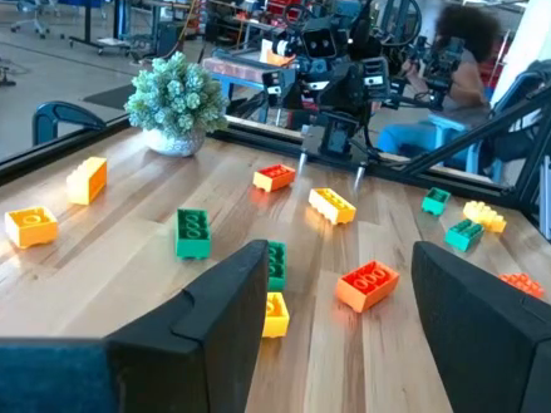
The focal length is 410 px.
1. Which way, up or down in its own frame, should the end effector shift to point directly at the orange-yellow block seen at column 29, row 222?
To aim directly at the orange-yellow block seen at column 29, row 222, the end effector must shift, in its own frame, down.
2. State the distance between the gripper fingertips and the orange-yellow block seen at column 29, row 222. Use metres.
The fingertips are 0.366 m from the orange-yellow block seen at column 29, row 222.
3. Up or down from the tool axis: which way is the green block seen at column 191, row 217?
For pointing at the green block seen at column 191, row 217, the required vertical shift in gripper coordinates is down.
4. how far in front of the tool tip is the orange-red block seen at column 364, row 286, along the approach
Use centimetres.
That'd be 24.1 cm.
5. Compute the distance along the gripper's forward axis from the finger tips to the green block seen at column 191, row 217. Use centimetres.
Looks like 30.4 cm.
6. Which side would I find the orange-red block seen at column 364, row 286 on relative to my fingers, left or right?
From what I can see, right.
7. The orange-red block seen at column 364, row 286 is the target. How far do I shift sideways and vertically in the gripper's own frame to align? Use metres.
To line the gripper up with the orange-red block seen at column 364, row 286 in its own frame, it should move 0.041 m to the right and 0.165 m down.
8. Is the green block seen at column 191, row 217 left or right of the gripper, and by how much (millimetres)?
Looks like 139 mm to the left.
